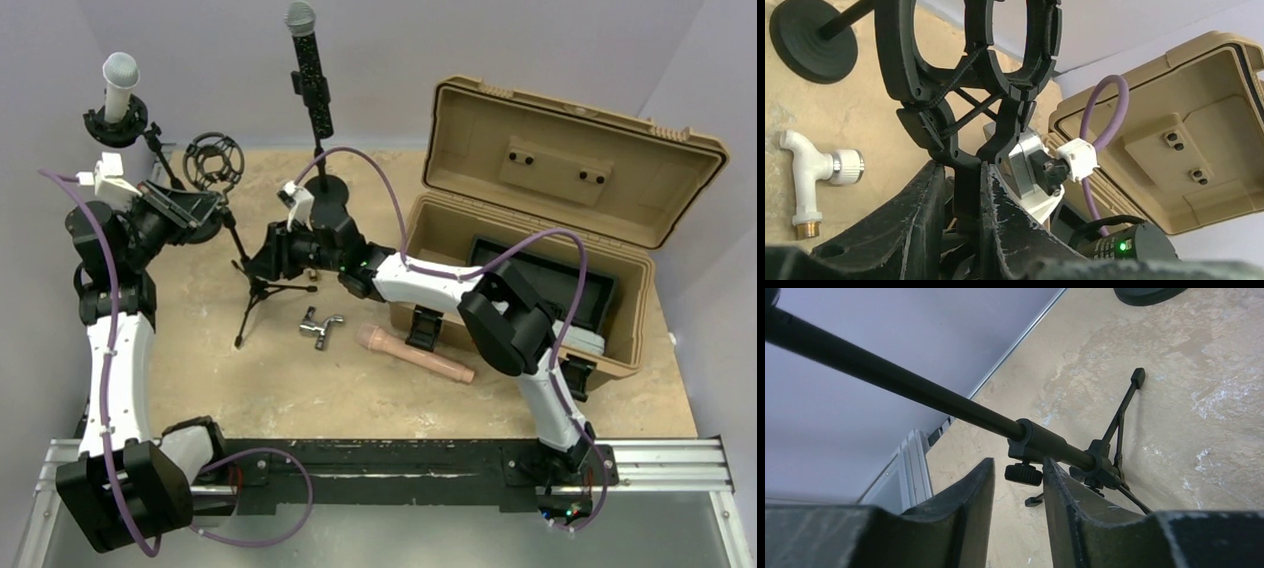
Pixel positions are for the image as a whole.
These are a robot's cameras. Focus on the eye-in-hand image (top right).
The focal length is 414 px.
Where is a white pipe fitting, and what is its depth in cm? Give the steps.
Location: (816, 170)
Edge pixels: (793, 184), (861, 174)
Apparent size = √((861 - 793)² + (184 - 174)²) = 69 px
Actual size ≈ 6.8 cm
Depth = focal length · actual size / apparent size = 414 · 6.8 / 69 = 40.8 cm
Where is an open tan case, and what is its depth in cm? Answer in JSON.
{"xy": [1185, 137], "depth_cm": 57.4}
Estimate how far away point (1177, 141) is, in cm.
57.2
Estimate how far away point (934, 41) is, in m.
0.705
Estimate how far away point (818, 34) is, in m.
0.481
